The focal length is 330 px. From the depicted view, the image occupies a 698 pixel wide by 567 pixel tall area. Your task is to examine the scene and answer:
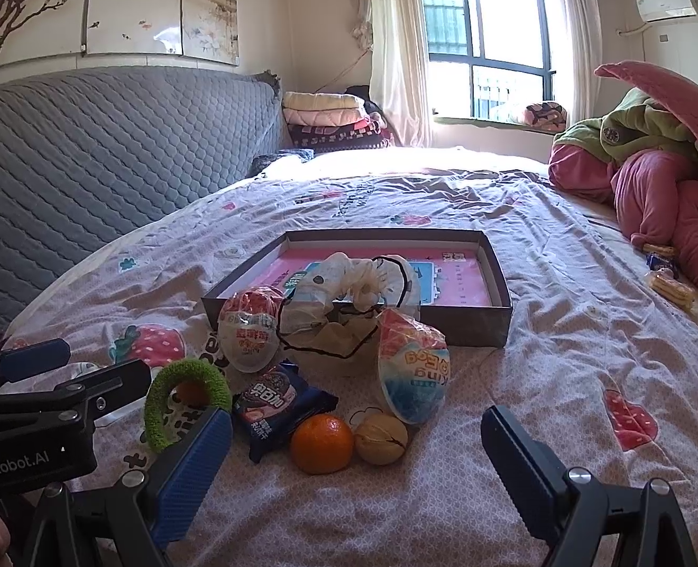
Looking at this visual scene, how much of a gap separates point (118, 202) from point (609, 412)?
3.430 ft

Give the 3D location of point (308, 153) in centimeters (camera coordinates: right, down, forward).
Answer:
(-21.9, -69.9, 163.0)

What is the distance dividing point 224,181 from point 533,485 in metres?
1.367

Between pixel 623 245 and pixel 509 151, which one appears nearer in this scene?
pixel 623 245

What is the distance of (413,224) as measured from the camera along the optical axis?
0.572 meters

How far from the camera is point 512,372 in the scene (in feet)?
0.725

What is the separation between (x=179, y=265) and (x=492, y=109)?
3.674m

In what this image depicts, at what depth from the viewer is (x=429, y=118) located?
2.464 m

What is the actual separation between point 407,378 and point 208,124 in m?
1.321

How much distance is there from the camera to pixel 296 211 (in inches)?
26.70

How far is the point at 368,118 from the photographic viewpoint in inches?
75.36

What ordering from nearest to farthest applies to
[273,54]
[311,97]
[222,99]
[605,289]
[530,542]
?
[530,542] < [605,289] < [222,99] < [311,97] < [273,54]

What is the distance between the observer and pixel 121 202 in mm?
725

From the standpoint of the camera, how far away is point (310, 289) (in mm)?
236

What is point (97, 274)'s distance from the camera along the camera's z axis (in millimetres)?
451

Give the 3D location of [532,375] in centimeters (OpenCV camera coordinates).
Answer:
(14.1, 6.8, 21.4)

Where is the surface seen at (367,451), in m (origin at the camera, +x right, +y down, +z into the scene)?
(0.010, 0.098, 0.171)

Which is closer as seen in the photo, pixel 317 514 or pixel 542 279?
pixel 317 514

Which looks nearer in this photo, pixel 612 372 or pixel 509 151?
pixel 612 372

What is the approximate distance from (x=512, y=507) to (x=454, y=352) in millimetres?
138

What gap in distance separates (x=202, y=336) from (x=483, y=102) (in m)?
3.759

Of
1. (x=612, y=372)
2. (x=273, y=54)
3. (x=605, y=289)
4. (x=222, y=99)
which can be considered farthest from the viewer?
(x=273, y=54)

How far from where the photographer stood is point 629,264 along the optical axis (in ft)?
1.298
